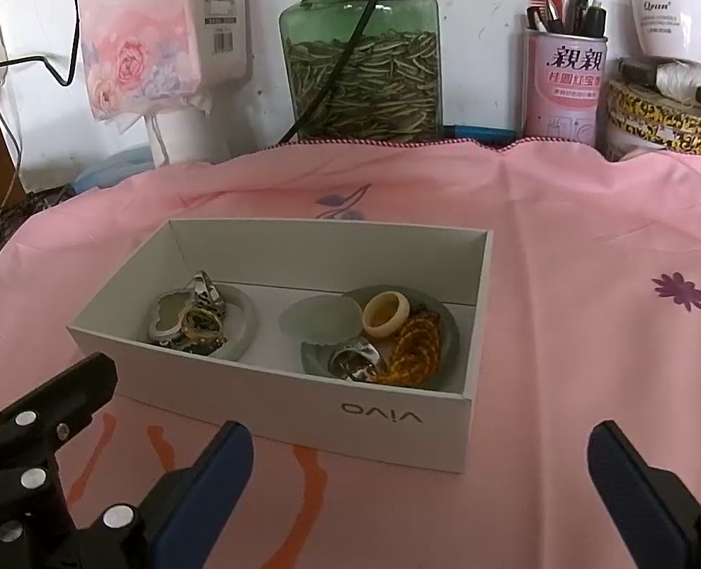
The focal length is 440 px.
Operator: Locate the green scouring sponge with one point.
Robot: not in this picture
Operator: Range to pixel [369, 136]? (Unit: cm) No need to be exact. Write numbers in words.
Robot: thirty centimetres
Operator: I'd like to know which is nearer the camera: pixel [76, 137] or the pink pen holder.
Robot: the pink pen holder
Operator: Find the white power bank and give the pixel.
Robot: white power bank not visible
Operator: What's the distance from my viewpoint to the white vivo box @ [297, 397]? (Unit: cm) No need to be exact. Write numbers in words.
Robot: fourteen centimetres
